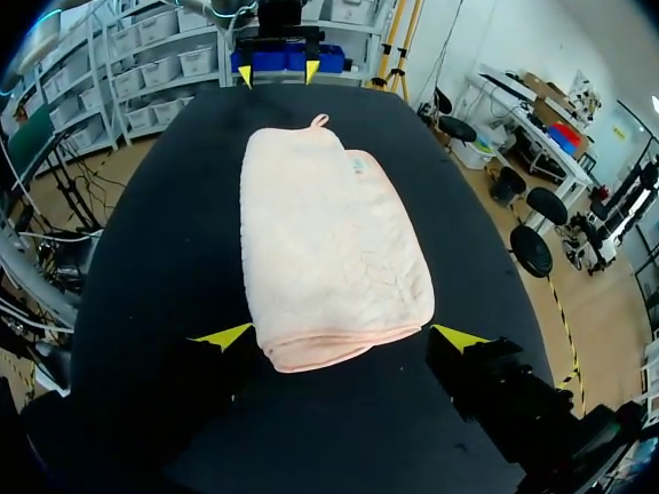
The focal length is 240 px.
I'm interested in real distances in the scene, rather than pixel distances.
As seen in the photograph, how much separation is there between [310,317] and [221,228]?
189 millimetres

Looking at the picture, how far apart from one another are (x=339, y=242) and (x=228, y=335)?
8.03 inches

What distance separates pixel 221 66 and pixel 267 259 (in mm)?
1842

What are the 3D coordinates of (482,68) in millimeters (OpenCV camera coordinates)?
(1386, -1690, 1434)

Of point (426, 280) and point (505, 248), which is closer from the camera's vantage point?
point (426, 280)

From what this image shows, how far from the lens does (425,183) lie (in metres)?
0.41

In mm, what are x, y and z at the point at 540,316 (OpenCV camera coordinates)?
(1280, 428, 1003)

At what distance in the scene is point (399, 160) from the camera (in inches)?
17.19

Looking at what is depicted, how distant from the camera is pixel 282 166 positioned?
0.33m

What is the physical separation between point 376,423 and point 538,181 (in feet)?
9.65

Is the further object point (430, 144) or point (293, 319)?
point (430, 144)

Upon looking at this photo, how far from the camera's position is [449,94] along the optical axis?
1833 millimetres

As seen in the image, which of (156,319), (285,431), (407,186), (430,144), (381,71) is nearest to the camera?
(285,431)

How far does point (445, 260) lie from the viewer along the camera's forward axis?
31.2 cm

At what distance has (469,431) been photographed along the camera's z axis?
17.5cm

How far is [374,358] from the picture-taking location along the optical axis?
22.9 cm

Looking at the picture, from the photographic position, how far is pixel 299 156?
0.34m

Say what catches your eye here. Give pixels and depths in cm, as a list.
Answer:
- towel (330, 245): 27.2 cm
